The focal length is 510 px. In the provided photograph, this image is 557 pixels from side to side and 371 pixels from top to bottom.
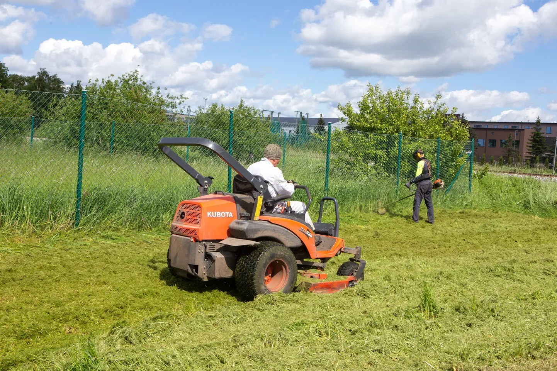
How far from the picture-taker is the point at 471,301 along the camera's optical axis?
4812 millimetres

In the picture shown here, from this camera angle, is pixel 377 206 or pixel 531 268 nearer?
pixel 531 268

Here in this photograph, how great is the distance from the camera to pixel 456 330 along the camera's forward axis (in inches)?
164

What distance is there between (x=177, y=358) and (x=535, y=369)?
2.44 metres

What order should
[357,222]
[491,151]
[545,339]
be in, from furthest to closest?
[491,151] → [357,222] → [545,339]

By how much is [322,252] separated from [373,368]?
266 centimetres

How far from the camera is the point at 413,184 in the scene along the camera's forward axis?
46.1ft

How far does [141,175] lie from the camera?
862 centimetres

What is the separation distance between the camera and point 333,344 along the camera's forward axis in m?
3.81

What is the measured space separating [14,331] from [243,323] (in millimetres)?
1857

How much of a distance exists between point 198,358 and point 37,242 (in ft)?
15.2

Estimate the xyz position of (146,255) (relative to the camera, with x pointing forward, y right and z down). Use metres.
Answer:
(6.96, -1.81, 0.96)

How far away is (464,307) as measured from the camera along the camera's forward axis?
4.68 m

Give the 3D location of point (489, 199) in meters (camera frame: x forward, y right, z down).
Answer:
(15.22, 6.36, 0.41)

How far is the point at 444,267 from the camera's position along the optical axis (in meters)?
7.02

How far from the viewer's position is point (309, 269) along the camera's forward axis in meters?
6.64

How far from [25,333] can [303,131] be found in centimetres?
860

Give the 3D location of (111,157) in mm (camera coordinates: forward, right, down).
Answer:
(8297, -2736, -463)

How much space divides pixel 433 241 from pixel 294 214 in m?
4.39

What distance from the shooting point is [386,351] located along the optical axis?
370 cm

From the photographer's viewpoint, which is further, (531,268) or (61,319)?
(531,268)

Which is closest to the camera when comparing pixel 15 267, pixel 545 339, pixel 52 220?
pixel 545 339

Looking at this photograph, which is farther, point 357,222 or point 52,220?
point 357,222
